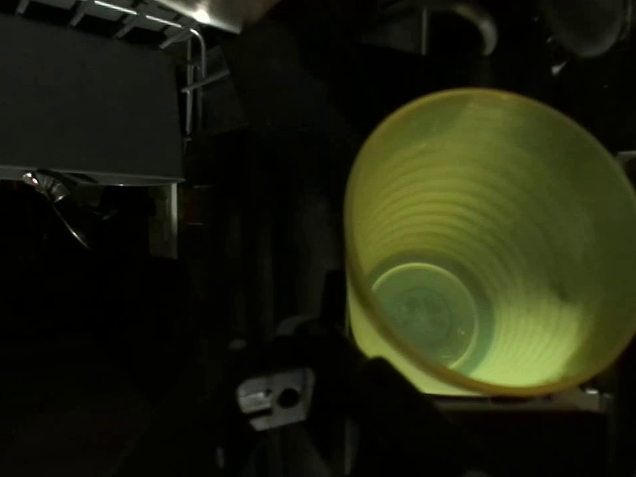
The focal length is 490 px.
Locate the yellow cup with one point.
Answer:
(497,232)

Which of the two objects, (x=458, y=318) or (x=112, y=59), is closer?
(x=458, y=318)

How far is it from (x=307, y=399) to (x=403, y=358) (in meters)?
0.03

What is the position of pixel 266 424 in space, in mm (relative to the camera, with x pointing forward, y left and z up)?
(119, 12, -45)

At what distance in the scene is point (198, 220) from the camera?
64.7 cm

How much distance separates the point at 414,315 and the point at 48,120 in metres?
0.28

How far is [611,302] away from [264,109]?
0.19 m

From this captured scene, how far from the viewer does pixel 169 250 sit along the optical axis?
0.74 metres

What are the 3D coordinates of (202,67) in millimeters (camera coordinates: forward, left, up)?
(370, 85, 128)

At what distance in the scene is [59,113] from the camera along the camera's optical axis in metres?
0.34

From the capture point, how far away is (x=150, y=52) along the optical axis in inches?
15.27

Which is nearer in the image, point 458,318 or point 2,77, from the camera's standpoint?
point 458,318

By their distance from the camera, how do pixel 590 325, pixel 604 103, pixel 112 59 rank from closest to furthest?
1. pixel 590 325
2. pixel 604 103
3. pixel 112 59

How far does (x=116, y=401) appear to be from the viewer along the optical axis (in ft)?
2.93

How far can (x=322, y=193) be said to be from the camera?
10.16 inches

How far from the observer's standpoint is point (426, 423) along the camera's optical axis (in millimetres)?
79

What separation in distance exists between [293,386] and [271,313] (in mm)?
214

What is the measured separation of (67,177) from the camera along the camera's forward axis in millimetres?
352
